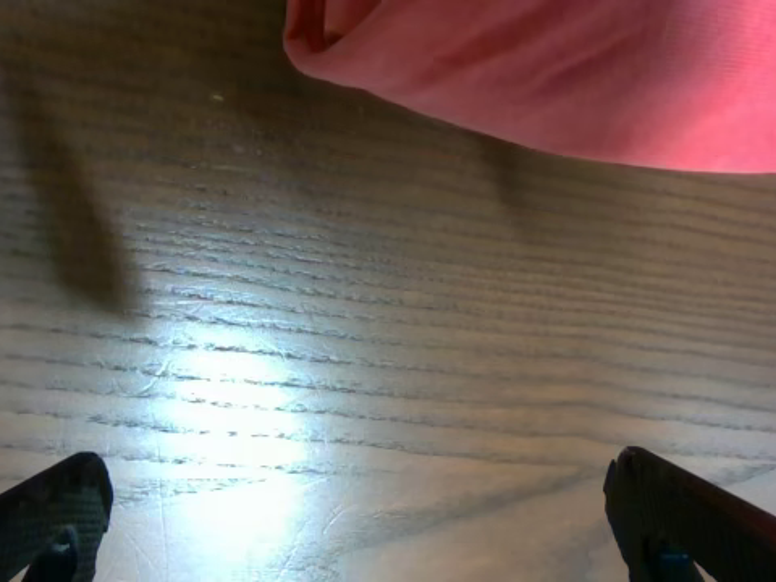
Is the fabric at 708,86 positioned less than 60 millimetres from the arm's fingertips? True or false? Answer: False
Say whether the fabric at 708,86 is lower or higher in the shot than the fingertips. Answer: Higher
